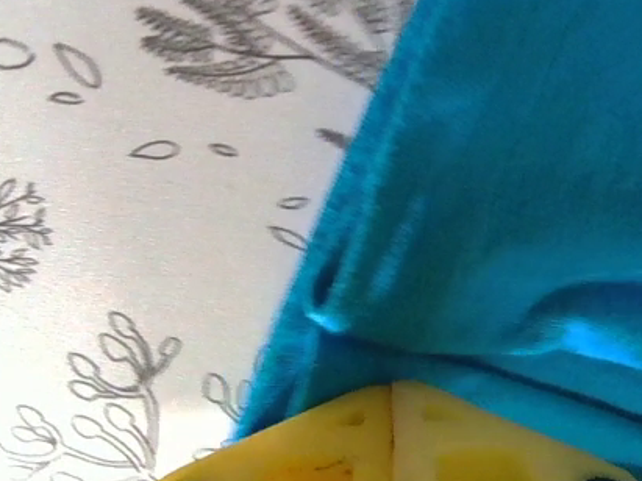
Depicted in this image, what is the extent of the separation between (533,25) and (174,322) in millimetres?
67

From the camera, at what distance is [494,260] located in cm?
8.5

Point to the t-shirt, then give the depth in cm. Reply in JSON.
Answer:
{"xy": [627, 131], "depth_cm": 8.2}

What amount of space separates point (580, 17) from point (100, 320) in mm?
81

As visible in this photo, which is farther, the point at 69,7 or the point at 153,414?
the point at 153,414

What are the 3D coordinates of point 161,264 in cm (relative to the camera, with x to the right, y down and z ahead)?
(-2.3, 0.3, 9.1)

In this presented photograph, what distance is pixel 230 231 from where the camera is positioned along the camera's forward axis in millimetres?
91

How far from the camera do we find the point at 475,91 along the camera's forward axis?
79 mm

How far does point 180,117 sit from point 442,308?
0.045 metres

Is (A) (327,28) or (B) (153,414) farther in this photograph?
(B) (153,414)

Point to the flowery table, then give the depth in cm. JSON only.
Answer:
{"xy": [64, 208], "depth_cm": 8.7}

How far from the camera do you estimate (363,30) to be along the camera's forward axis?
81 millimetres

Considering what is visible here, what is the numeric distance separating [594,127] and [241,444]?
0.205 feet

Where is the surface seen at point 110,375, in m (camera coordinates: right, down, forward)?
(-0.032, 0.020, 0.098)

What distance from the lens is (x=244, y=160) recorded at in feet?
0.284

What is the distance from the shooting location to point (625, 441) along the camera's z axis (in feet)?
0.340

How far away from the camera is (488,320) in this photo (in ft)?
0.292

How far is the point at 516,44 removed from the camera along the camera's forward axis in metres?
0.077
